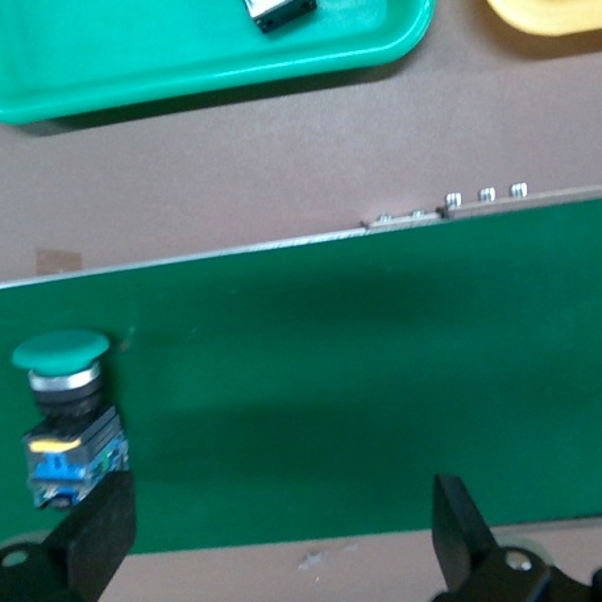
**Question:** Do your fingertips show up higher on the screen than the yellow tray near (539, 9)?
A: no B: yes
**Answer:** A: no

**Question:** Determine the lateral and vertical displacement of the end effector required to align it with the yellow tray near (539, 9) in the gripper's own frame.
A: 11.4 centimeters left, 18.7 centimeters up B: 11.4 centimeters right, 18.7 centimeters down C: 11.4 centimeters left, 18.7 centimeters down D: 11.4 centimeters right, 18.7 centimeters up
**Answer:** D: 11.4 centimeters right, 18.7 centimeters up

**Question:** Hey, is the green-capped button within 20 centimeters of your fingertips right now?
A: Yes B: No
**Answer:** A: Yes

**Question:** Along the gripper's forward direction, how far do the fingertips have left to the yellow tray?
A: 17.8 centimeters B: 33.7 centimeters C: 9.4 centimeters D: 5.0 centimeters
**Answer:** C: 9.4 centimeters

